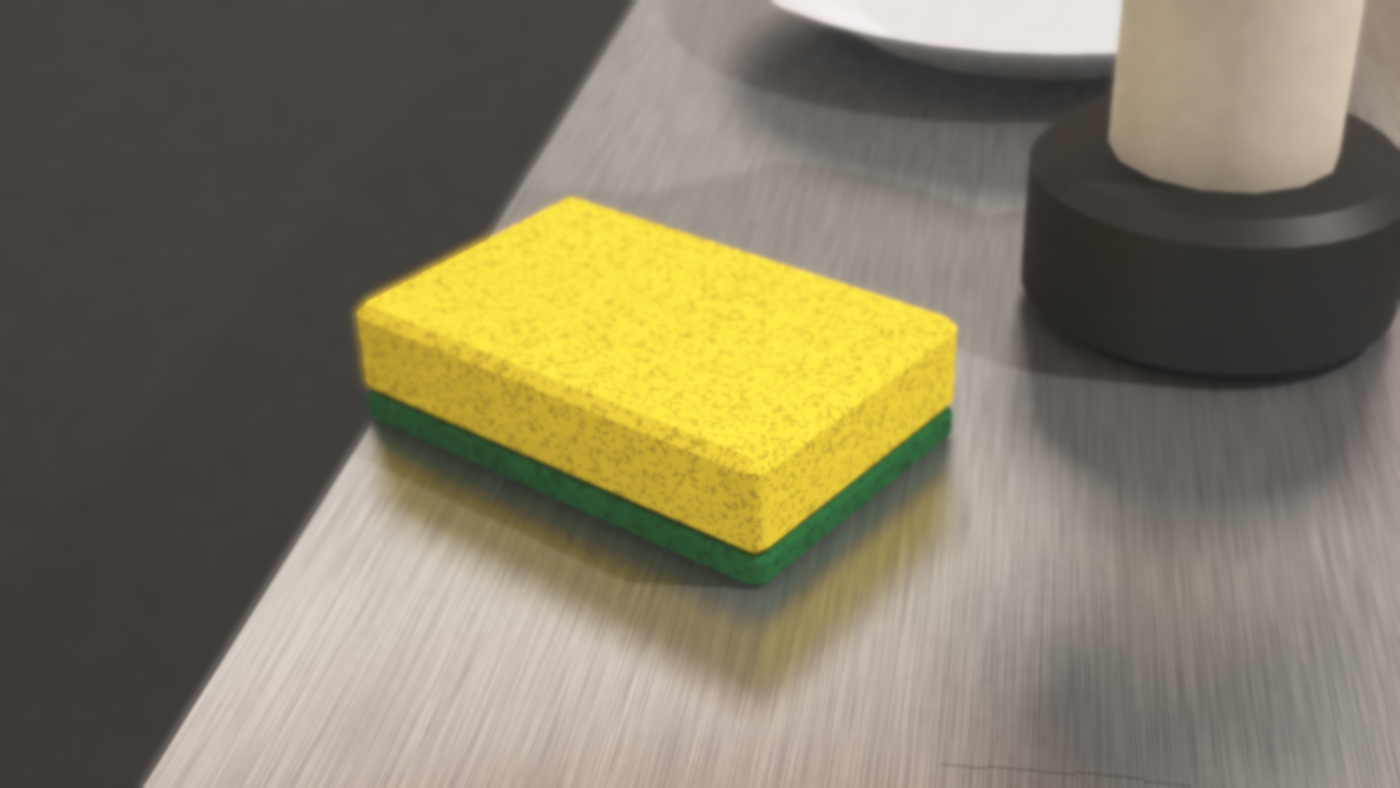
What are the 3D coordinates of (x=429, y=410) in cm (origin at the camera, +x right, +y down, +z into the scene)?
(-5.0, 0.3, 33.6)

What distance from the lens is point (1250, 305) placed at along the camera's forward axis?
340mm

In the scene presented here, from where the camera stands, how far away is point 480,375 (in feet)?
1.06

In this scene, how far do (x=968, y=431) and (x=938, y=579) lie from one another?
0.156 feet

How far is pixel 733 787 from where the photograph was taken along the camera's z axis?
0.26 m

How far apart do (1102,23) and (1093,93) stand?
45mm

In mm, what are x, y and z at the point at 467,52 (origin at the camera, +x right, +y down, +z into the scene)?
(-350, -513, 2710)

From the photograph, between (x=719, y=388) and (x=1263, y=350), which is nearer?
(x=719, y=388)

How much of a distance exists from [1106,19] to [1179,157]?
18.9 cm

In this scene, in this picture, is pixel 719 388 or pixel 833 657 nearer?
pixel 833 657

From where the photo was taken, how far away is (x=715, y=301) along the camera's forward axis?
1.100 feet

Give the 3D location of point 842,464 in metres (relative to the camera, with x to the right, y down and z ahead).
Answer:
(0.024, 0.012, 0.308)

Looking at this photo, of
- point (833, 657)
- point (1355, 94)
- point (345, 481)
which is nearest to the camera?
point (833, 657)

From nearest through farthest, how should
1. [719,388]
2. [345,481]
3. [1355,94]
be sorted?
[719,388] → [345,481] → [1355,94]

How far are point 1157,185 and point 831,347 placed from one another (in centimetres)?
7.9

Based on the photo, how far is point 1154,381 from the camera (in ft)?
1.16

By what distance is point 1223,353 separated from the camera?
346 mm

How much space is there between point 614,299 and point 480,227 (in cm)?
187.0

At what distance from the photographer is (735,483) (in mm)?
291

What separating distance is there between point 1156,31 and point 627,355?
119mm

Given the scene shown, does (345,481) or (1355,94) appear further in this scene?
(1355,94)

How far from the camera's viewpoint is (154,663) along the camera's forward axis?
4.857 ft

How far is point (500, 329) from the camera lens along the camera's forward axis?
0.33 m
